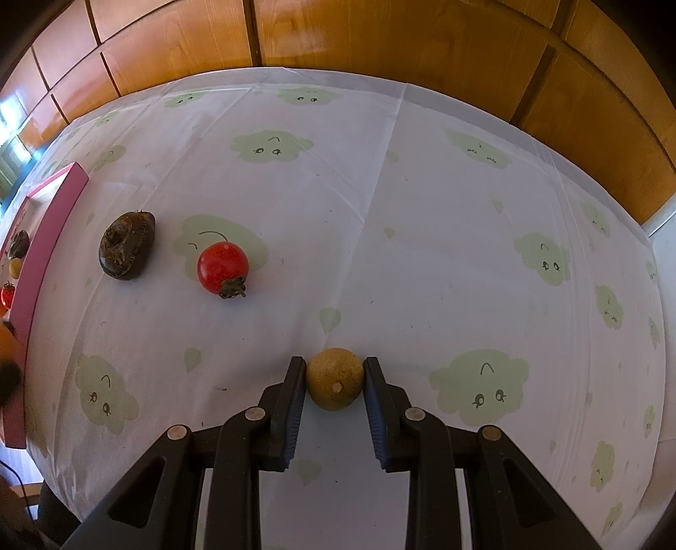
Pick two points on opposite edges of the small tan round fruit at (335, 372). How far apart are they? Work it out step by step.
Actual size ≈ 2.8 cm
Edge pixels: (335, 347), (335, 411)
Apparent size = 411 - 347 = 64 px
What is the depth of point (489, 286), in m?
0.141
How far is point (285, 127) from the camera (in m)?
0.188
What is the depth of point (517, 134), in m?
0.215
